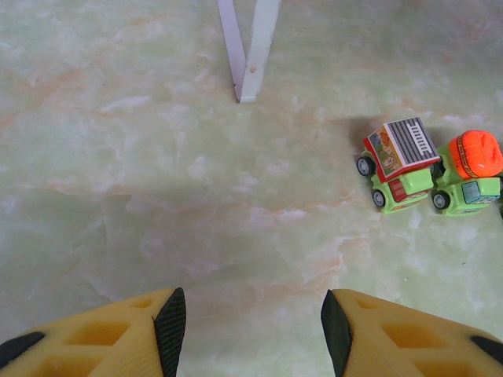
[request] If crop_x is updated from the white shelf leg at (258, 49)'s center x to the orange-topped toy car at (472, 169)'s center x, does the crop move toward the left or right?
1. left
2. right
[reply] 2
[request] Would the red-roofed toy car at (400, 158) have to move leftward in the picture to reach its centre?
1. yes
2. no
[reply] 1
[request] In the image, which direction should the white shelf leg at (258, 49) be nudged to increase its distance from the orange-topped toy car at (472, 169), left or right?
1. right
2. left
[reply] 2
